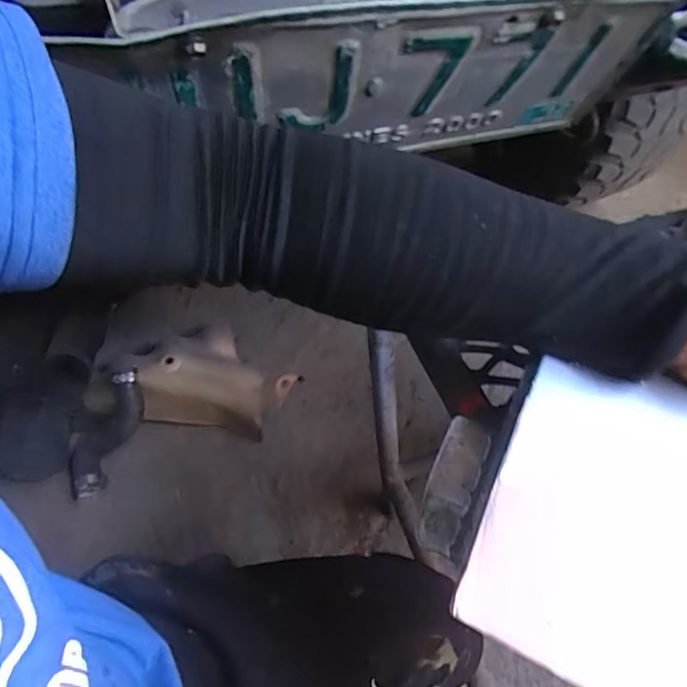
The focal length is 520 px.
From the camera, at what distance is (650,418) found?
0.790 ft

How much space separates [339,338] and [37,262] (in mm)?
923

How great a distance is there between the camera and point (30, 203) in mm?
194

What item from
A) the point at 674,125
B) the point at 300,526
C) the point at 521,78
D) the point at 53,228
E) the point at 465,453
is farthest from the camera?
the point at 674,125

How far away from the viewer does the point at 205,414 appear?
89.9 cm

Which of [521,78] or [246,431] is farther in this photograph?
[246,431]

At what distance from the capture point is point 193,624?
43.8cm

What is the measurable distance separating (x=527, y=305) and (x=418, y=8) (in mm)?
174

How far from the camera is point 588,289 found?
0.23m

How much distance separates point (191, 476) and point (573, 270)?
0.78 metres

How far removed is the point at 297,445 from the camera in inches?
35.43

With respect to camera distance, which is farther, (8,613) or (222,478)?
(222,478)

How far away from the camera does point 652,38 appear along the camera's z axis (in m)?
0.35

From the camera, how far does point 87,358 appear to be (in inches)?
34.92

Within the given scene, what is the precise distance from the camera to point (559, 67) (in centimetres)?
35.5

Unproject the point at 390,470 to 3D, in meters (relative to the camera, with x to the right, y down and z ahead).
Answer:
(0.064, 0.167, 0.695)

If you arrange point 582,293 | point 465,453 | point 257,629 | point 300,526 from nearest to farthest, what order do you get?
point 582,293
point 465,453
point 257,629
point 300,526

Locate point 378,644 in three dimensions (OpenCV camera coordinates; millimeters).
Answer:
(31, 259, 456)

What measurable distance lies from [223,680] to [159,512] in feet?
1.47

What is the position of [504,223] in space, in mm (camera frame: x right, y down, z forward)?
(73, -54, 229)

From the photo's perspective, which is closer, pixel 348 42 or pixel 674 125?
pixel 348 42

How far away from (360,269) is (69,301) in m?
0.95

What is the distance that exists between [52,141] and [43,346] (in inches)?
32.87
